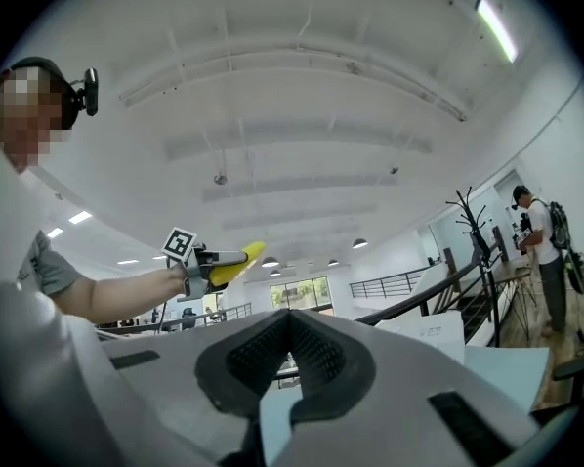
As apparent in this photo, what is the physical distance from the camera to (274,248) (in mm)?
6171

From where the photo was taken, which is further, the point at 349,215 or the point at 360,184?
the point at 349,215

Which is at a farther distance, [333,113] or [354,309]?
[354,309]

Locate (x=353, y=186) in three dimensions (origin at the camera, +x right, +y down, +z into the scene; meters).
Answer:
(1.661, -1.292, 3.751)

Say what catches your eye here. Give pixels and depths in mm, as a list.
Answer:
- marker cube (179, 242): 270 mm

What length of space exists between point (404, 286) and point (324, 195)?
4.06 m

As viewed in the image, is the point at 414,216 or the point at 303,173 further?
the point at 414,216

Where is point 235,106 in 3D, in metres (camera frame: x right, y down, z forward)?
(-0.762, -1.711, 1.570)

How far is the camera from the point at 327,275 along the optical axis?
7757mm

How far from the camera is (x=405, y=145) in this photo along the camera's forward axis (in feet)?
7.75

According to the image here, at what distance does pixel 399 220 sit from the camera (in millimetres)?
4197

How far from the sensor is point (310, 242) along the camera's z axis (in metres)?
6.16

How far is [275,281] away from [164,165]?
6.93 m

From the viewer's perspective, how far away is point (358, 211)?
4811 millimetres

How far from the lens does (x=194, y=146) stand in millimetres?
1939

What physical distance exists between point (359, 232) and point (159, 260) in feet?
26.13

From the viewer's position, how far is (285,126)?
2.03 metres

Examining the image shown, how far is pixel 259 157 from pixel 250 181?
25.71 inches
